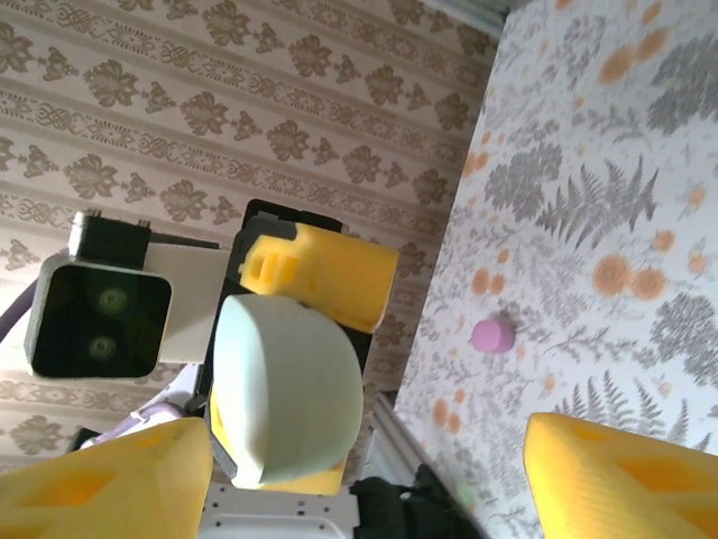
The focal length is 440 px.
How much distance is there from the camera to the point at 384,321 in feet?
2.751

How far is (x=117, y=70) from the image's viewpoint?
0.644m

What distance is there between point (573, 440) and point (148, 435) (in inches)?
3.06

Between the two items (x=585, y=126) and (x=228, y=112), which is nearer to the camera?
(x=585, y=126)

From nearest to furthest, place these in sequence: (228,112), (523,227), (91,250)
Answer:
1. (91,250)
2. (523,227)
3. (228,112)

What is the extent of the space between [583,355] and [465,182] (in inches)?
15.05

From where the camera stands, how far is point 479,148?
0.716 meters

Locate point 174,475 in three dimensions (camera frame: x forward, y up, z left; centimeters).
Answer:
(7.8, -3.7, 3.4)

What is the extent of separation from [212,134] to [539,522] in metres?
0.682

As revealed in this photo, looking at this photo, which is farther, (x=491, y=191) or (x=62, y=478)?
(x=491, y=191)

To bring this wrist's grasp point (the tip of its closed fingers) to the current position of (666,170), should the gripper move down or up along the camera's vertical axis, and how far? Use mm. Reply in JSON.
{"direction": "up", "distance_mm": 126}

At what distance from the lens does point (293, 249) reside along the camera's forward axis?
137mm

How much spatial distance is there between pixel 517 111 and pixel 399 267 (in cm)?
33.7

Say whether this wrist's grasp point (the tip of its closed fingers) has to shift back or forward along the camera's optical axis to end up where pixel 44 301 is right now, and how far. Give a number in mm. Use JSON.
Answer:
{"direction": "forward", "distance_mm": 60}

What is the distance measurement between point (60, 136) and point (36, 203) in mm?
106

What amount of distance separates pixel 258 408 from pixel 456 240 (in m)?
0.644

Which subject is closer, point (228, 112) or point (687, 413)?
point (687, 413)

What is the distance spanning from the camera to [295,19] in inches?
27.63

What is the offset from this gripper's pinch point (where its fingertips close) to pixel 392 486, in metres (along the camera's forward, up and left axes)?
(0.450, -0.235, -0.036)

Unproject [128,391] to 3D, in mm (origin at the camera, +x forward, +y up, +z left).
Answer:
(728, -205, 392)

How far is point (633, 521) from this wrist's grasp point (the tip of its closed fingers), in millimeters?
50

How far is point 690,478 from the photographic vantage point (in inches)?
2.63

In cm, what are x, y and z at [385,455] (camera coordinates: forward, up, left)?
(77.7, -33.1, -4.1)

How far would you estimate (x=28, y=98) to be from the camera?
61.9 cm

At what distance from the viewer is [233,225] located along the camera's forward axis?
28.79 inches

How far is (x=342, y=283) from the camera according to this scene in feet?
0.450

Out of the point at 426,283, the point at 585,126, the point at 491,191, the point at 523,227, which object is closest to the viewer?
the point at 585,126
